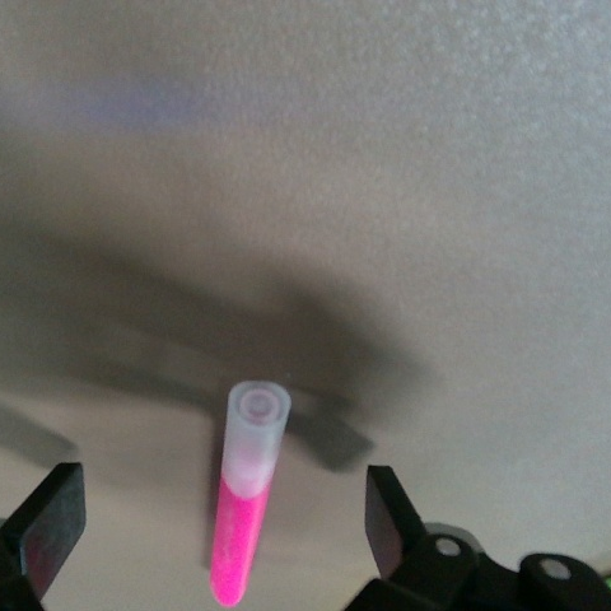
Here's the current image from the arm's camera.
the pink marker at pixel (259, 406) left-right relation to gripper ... right
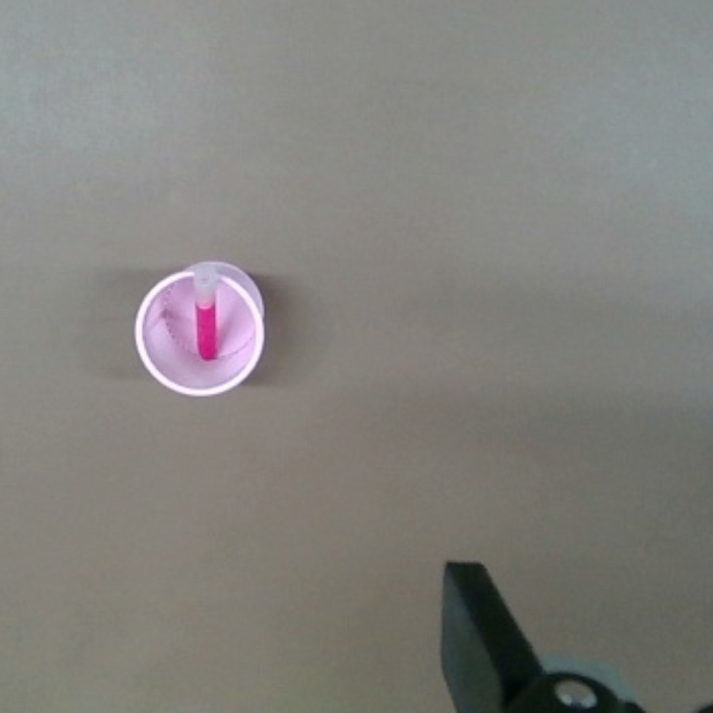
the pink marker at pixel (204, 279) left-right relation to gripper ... left
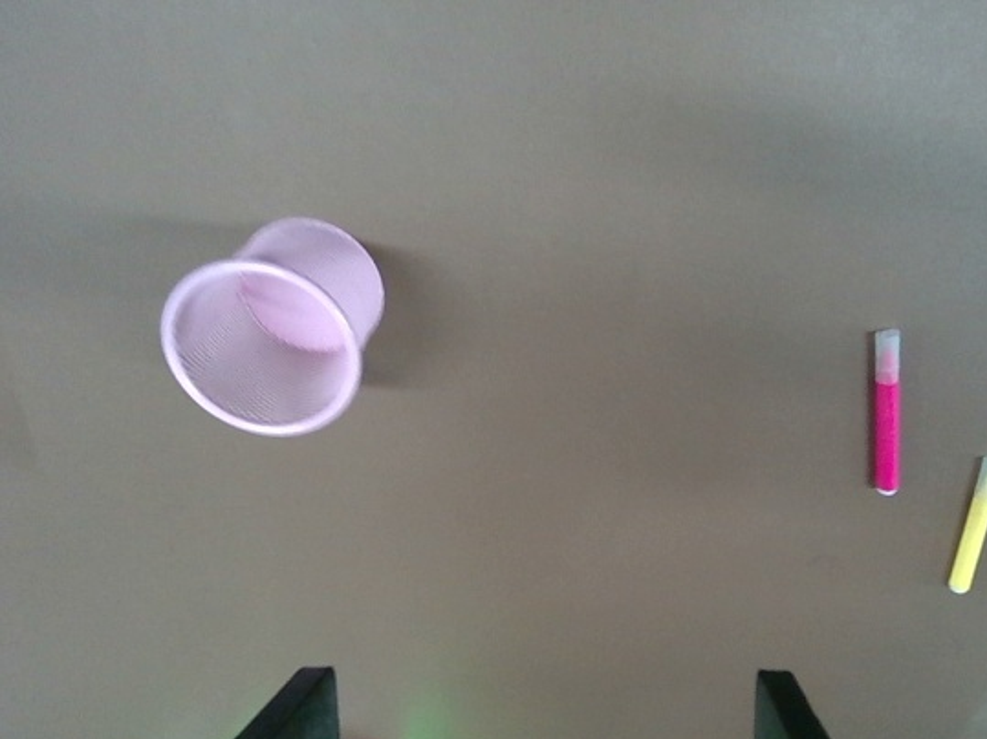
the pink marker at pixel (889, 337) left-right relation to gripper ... right
